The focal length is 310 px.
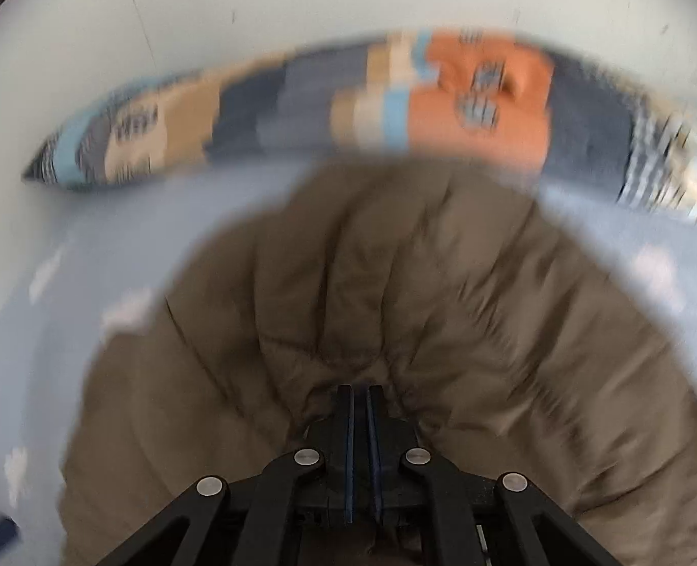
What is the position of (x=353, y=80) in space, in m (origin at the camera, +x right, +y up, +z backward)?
(0.005, 0.249, -0.327)

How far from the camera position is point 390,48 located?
340 millimetres

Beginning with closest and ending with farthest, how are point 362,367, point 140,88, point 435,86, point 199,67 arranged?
point 362,367
point 435,86
point 140,88
point 199,67

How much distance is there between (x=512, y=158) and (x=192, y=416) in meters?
0.366

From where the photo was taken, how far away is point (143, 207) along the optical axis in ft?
1.377

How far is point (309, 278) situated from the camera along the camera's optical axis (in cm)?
14.9

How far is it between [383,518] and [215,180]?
1.505 ft

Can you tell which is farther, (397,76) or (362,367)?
(397,76)

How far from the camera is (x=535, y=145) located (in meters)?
0.278

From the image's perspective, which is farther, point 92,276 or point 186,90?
point 186,90

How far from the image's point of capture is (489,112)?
283mm

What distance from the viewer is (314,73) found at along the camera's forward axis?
0.340 metres

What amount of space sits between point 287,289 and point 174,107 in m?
0.464

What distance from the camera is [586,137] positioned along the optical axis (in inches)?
9.86

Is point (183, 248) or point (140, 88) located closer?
point (183, 248)

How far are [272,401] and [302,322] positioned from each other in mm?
39

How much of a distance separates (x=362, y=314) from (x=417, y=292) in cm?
2.7

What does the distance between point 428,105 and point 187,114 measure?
1.162 ft

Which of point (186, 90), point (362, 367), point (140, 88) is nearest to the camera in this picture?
point (362, 367)

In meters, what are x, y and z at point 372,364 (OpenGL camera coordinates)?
(0.011, -0.035, -0.133)

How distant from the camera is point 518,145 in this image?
11.17 inches

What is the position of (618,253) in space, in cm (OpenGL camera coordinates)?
(28.3, 4.0, -23.8)

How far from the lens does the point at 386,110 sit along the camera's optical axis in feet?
1.033
